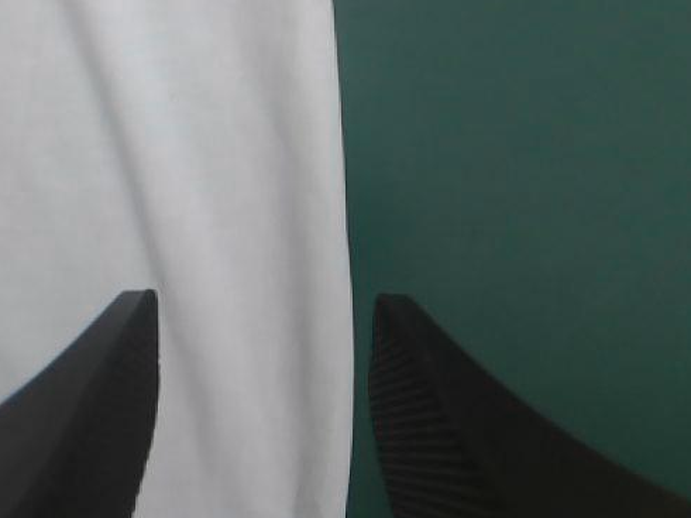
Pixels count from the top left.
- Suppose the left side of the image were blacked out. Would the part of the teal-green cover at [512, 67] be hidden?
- No.
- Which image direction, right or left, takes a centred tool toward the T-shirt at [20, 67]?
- Left.
